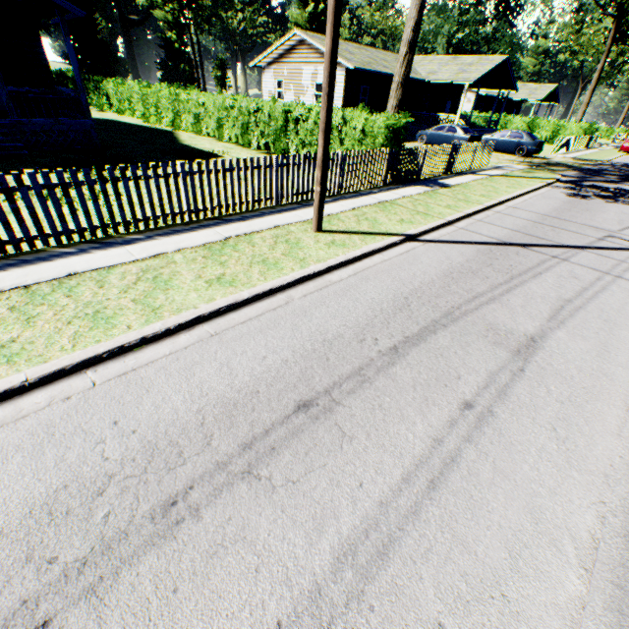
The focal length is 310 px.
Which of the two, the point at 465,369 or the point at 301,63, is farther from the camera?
the point at 301,63

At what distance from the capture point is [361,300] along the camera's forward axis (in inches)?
200

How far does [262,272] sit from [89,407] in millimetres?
3088

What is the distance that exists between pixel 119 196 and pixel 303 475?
6160 millimetres

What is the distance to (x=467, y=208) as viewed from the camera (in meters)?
9.76

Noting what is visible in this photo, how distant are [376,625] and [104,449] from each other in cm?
245

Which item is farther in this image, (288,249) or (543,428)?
(288,249)

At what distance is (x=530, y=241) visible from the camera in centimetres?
802

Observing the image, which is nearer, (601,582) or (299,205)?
(601,582)

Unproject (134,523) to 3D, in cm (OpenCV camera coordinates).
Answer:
(-131, 152, 228)

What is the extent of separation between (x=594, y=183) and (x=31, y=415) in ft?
74.3

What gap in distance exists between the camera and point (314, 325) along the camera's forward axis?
4414 millimetres

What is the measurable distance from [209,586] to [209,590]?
0.02 metres

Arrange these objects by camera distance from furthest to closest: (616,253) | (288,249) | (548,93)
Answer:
(548,93), (616,253), (288,249)

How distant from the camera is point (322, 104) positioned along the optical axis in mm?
5750

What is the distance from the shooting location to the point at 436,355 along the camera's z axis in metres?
4.07

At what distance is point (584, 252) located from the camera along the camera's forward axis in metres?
7.64

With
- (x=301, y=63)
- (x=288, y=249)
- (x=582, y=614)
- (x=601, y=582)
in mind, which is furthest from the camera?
(x=301, y=63)

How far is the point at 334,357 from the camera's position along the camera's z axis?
3.90m

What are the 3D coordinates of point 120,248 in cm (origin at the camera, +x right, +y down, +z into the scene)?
(-354, -121, 573)

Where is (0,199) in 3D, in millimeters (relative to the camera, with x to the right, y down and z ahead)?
(-7664, -2818, 7676)

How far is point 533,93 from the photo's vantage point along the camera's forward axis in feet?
161

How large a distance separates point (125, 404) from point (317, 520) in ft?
7.05
